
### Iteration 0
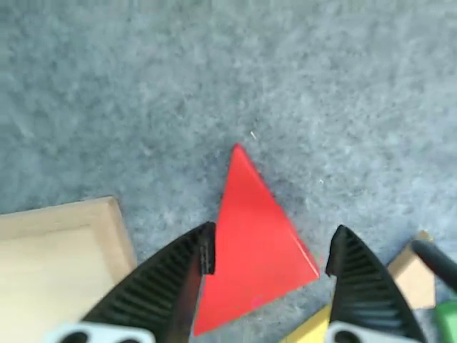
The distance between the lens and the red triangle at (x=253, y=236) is 14.0cm.
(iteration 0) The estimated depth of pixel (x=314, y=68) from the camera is 12.5cm.

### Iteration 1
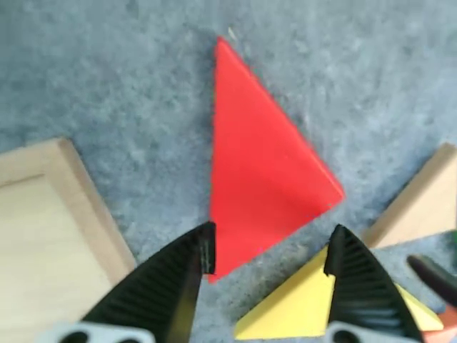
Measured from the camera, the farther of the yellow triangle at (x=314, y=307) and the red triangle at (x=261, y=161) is the yellow triangle.
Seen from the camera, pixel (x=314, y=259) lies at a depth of 13.8cm.

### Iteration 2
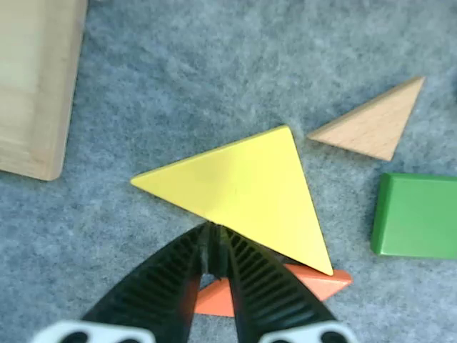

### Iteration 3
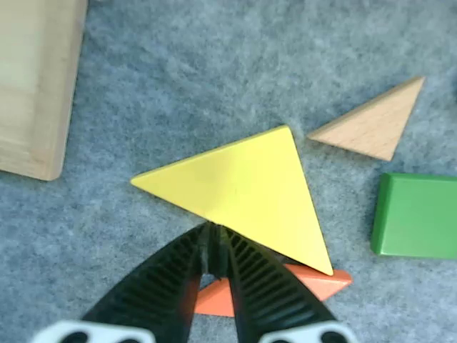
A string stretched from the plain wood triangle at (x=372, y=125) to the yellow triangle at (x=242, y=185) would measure 5.5cm.

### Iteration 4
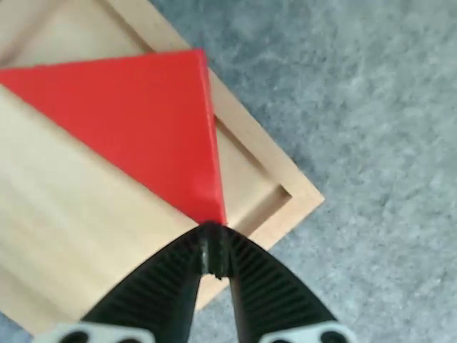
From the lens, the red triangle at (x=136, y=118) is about 10.8cm away.
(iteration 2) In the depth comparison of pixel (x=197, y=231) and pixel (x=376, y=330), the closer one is pixel (x=197, y=231).
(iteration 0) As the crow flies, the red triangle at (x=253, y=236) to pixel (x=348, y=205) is 4.3cm.
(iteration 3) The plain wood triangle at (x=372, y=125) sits 12.5cm from the camera.
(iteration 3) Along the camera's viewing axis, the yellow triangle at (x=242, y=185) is 13.1cm out.
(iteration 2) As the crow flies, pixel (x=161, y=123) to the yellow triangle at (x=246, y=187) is 4.4cm.
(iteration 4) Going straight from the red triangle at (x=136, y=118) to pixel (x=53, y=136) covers 2.9cm.
